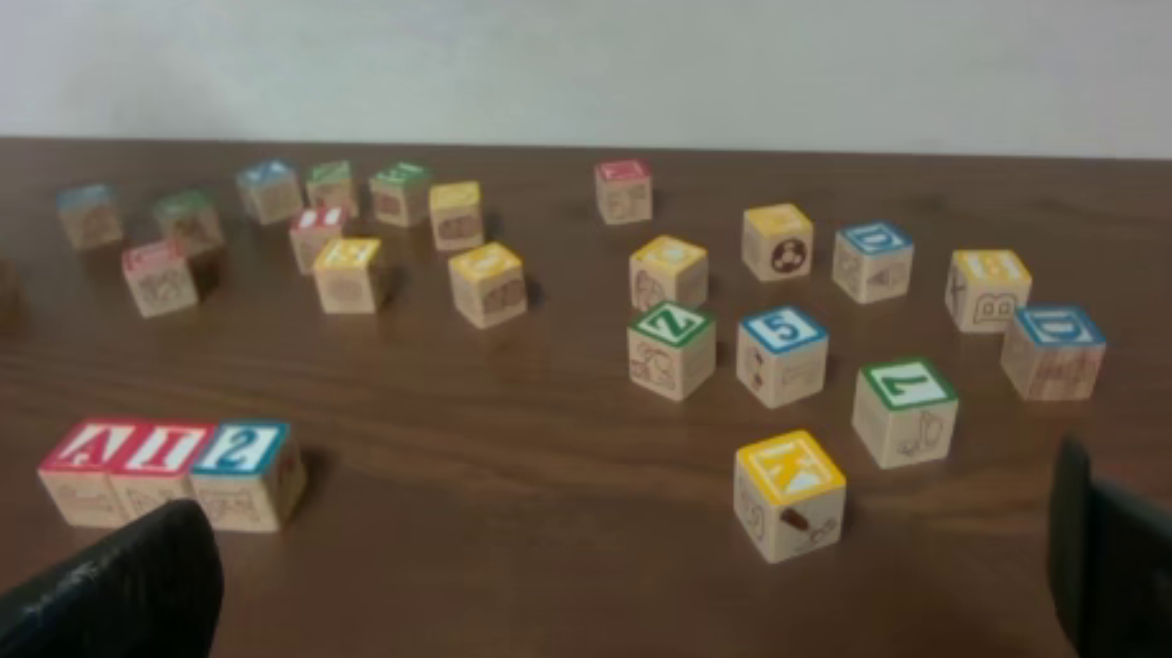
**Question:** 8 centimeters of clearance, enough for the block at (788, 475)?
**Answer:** yep

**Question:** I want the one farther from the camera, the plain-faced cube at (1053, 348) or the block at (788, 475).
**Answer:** the plain-faced cube

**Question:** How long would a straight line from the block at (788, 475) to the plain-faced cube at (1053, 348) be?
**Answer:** 14.3 centimeters

